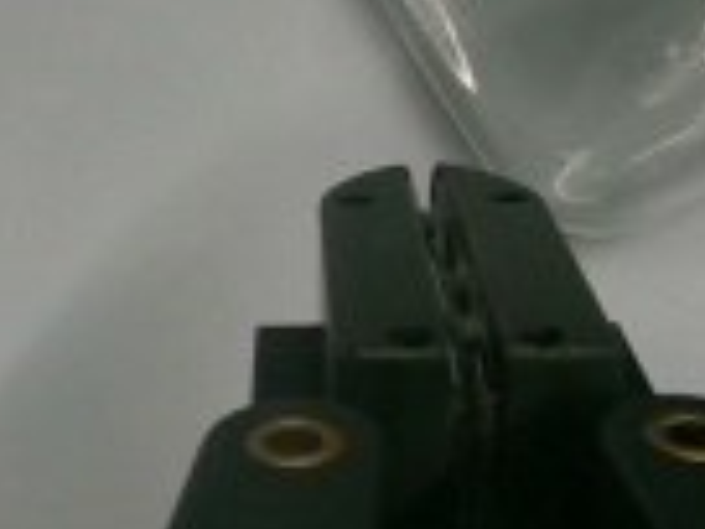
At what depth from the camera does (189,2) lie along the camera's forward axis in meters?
0.16

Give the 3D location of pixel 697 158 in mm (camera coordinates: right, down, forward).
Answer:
(51, -16, 166)

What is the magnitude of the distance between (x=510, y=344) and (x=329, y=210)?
30 mm

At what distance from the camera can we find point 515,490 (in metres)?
0.08

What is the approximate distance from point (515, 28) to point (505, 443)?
9.8 centimetres

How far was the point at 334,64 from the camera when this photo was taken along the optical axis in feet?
0.52

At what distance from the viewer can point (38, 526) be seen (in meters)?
0.13

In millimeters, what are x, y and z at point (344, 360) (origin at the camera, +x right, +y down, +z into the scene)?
(-1, 7, 83)

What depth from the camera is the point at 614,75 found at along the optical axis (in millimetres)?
167

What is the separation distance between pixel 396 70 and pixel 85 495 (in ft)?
0.24

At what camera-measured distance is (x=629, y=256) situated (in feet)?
0.53

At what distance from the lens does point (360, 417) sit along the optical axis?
0.256 ft

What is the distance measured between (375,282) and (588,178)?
0.255ft

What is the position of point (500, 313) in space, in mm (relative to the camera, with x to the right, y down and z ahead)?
(11, 4, 86)

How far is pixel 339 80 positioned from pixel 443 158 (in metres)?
0.02

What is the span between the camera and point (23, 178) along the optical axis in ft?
0.47

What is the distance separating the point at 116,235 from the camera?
0.14 metres
